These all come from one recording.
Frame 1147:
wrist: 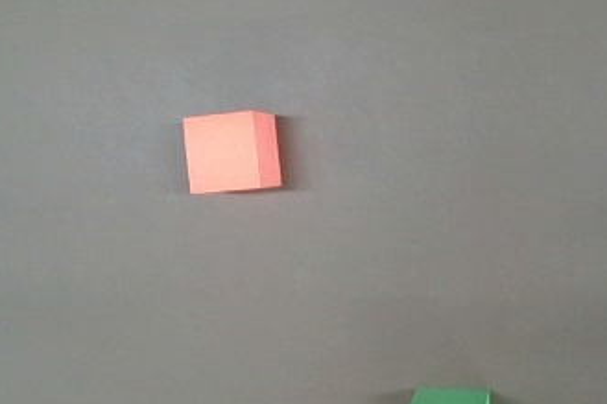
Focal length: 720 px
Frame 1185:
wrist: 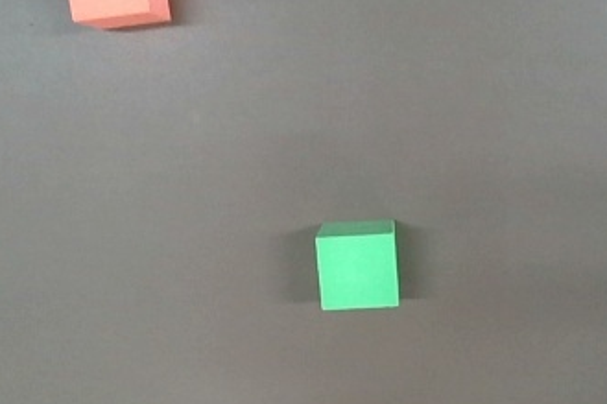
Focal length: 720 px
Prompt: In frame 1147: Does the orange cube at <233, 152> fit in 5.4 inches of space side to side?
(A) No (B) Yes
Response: (B) Yes

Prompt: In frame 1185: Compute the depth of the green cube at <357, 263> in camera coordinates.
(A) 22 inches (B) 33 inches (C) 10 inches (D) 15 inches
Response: (A) 22 inches

